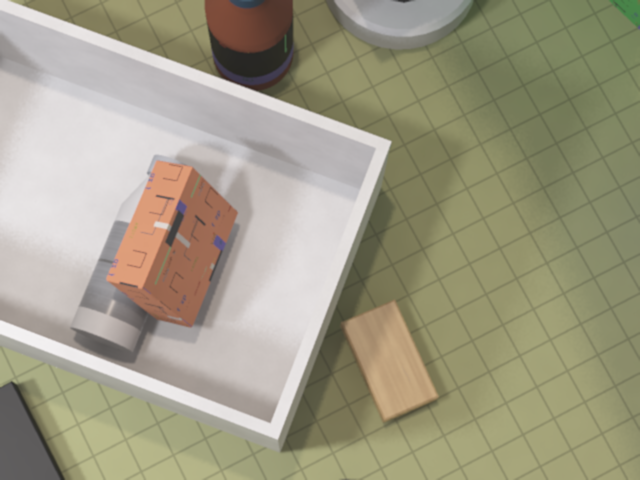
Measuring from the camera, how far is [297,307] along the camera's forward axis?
1.034 meters

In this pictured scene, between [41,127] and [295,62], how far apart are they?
188 millimetres

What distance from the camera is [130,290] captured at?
95.5 cm

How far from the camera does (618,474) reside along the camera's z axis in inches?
40.02

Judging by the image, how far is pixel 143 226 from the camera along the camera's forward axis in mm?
959

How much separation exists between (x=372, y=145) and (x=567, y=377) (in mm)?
227

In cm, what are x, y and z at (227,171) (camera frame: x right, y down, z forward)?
(-6.6, -4.9, 105.4)

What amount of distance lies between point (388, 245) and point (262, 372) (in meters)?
0.126

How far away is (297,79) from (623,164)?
9.50 inches

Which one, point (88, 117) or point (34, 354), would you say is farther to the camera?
point (88, 117)

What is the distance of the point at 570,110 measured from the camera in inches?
42.12

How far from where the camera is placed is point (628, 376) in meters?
1.031

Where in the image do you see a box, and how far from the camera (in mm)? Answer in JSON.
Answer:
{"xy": [173, 244], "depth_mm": 960}

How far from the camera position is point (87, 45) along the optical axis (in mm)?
958

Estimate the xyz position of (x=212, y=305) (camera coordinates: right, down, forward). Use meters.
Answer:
(-0.075, 0.046, 1.034)

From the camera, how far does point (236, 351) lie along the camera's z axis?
1.027 meters

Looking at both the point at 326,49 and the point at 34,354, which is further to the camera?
the point at 326,49
